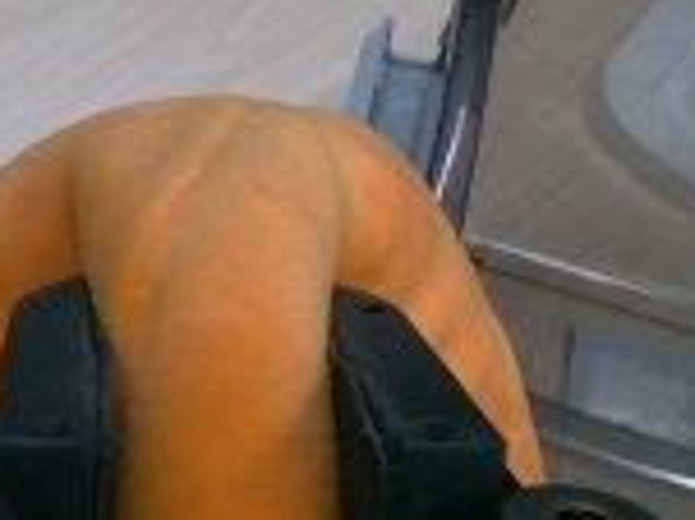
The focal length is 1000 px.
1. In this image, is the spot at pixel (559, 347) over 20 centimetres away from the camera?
Yes
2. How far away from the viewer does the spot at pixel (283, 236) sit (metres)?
0.107 metres
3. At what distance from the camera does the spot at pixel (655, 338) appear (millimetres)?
416 millimetres
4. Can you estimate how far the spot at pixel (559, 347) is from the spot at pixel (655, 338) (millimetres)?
40 millimetres
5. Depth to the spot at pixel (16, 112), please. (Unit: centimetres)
39.0 centimetres
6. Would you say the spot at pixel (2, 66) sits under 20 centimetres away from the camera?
No
